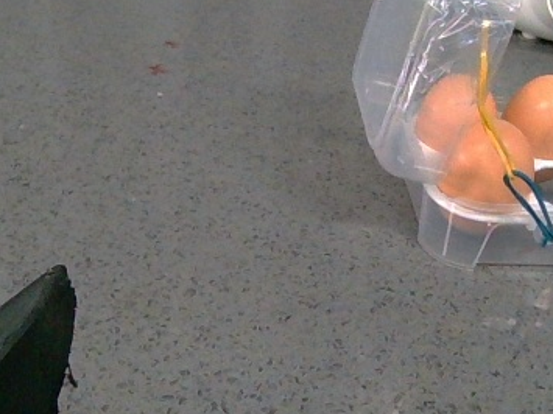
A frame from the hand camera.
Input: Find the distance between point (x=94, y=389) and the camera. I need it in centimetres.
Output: 22.2
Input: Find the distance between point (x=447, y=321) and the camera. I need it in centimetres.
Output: 25.7
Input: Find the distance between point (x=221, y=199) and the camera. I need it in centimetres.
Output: 31.5
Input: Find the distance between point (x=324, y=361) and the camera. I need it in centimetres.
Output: 23.7
